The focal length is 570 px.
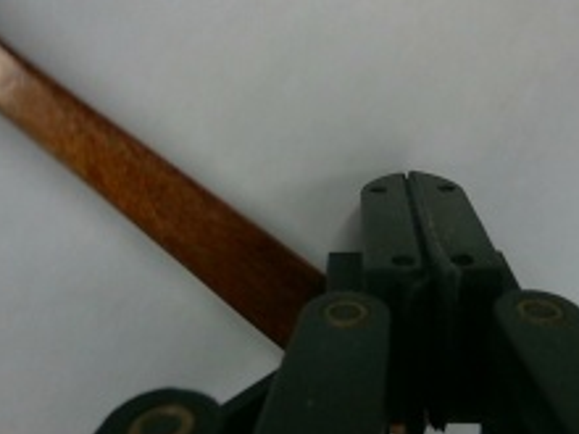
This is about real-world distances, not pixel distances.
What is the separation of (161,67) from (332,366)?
6.4 centimetres

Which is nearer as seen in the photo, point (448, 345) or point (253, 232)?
point (448, 345)

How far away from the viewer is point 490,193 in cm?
11.0

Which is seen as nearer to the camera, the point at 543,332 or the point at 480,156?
the point at 543,332

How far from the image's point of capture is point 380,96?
10.6 cm

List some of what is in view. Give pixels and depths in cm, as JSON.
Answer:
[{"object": "wooden spoon", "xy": [85, 143], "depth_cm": 10.1}]

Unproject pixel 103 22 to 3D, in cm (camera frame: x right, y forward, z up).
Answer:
(-3.1, 10.0, 3.3)

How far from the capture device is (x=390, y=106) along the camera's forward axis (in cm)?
10.6

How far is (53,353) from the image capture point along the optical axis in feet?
0.344

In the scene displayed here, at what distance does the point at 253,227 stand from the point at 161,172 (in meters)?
0.019

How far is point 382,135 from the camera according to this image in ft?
0.351

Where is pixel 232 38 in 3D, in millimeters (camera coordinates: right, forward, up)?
(-10, 102, 32)

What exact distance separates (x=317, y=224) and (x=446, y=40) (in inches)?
1.71

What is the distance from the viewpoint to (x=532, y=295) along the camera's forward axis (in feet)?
0.233

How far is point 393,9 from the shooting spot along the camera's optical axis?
0.343ft

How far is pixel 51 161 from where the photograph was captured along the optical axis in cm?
10.2
